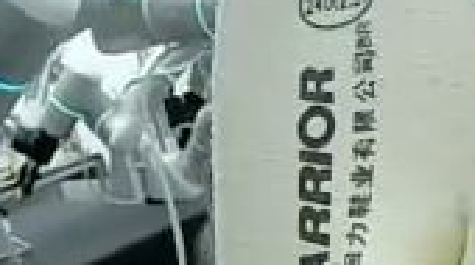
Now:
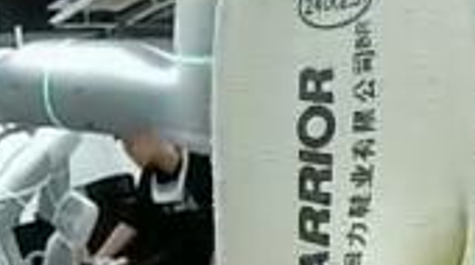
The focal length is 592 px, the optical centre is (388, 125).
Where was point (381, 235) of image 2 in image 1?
moved
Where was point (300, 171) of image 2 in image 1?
moved
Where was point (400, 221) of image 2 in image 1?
moved
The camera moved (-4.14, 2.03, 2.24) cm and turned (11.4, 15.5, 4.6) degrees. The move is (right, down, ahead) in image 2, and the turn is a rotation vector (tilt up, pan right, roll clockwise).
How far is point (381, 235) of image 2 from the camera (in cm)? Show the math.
Match in image 1: it moved, so can't triangulate
Depth ≈ 12.3 cm
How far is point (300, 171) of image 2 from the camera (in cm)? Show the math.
Match in image 1: it moved, so can't triangulate
Depth ≈ 13.1 cm
